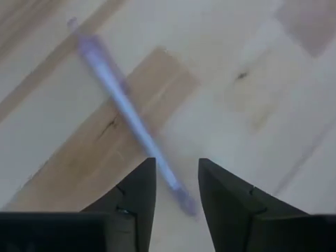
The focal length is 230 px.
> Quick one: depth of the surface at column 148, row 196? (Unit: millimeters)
74 millimeters
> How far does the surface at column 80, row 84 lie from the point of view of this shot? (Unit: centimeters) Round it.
14 centimeters
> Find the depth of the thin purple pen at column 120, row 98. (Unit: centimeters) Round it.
15 centimeters
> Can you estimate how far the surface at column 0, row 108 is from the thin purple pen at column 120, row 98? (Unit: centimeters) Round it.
7 centimeters
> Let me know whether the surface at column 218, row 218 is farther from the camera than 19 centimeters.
no
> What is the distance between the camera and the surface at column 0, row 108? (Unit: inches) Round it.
5 inches
